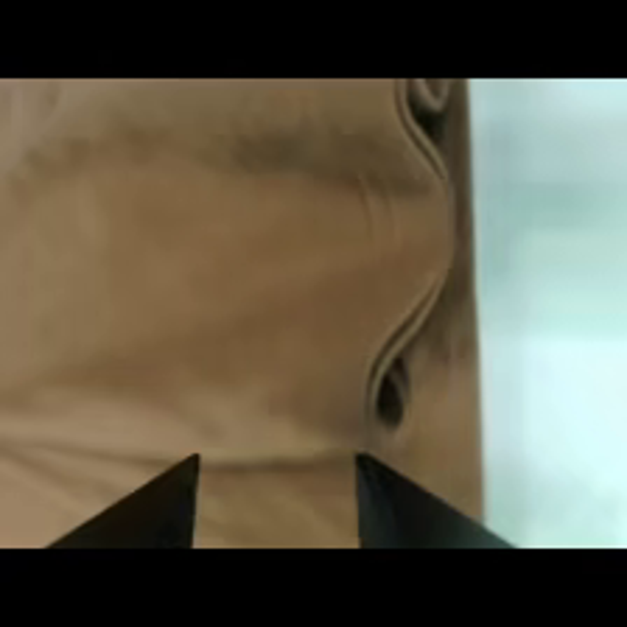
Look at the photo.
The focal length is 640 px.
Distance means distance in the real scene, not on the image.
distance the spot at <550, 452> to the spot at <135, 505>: 11.6 centimeters.
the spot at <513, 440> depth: 18.7 centimeters.
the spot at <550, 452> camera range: 18.3 centimeters.
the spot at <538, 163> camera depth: 15.2 centimeters.
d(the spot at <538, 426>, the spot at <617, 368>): 2.7 centimeters.
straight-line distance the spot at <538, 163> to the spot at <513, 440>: 7.9 centimeters.
